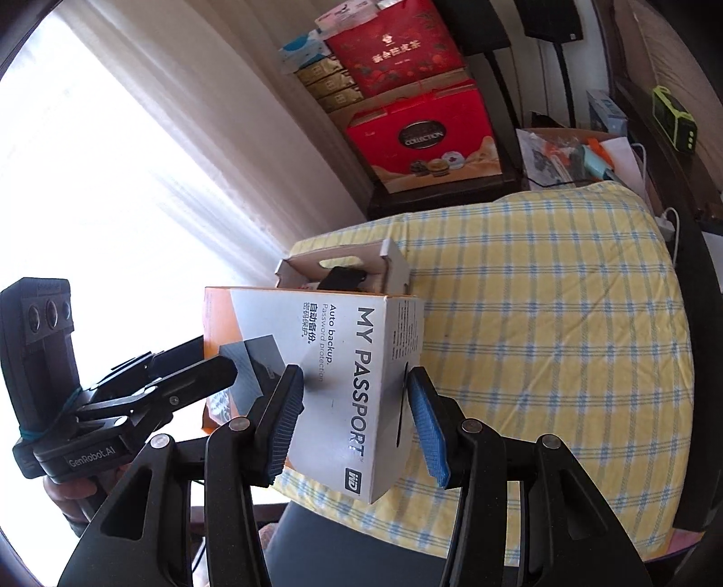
Prompt: The spot at column 202, row 188 vs the spot at column 313, row 399: is the first one nearer the camera? Answer yes or no.
Response: no

Prompt: Can you tell how far the spot at column 280, row 400 is from the camera? Measure in centimeters. Round it.
Response: 9 centimeters

Prompt: Compute the depth of the yellow checked cloth at column 541, row 316 in camera coordinates. Measure in centimeters. Round it.
Response: 23 centimeters

Prompt: Estimate depth: the spot at column 525, row 93. Measure in centimeters. Round it.
Response: 61 centimeters

